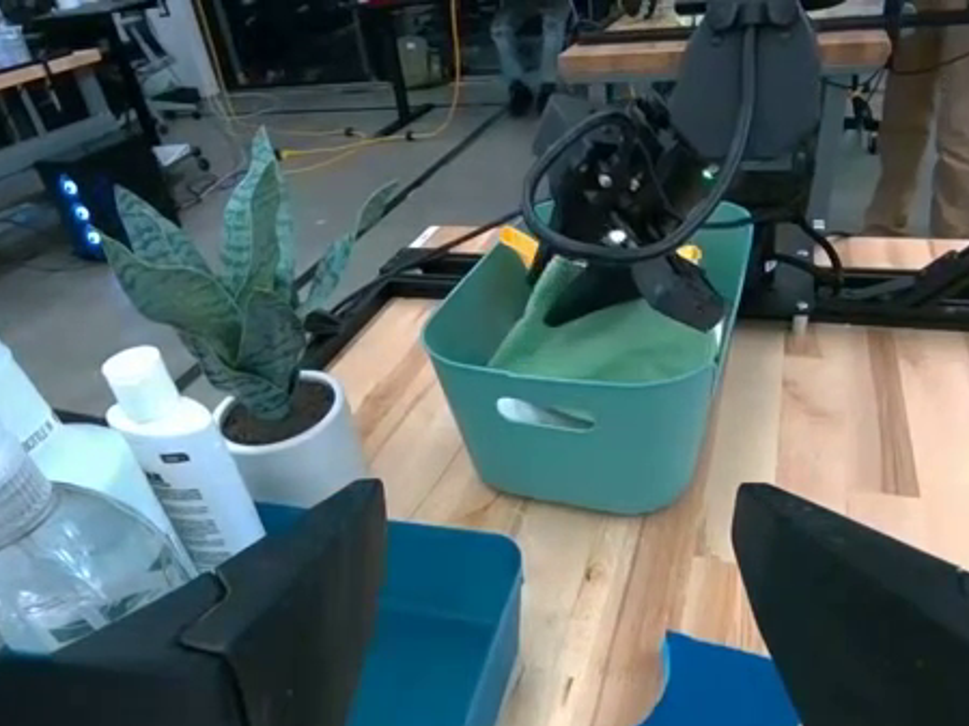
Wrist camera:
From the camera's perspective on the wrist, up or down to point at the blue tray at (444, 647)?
I'd say down.

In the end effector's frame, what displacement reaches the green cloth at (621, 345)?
In the end effector's own frame, reaching the green cloth at (621, 345) takes a move of 6.4 centimetres to the right, 6.9 centimetres down and 33.7 centimetres forward.

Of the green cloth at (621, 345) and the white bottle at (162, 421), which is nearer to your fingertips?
The answer is the white bottle.

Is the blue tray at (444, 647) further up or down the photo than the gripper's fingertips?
The blue tray at (444, 647) is further down in the photo.

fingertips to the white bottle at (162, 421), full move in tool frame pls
Move 17.9 centimetres to the left, 7.3 centimetres down and 21.9 centimetres forward.

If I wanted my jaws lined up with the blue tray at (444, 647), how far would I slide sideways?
Estimate: 4.5 centimetres to the left.

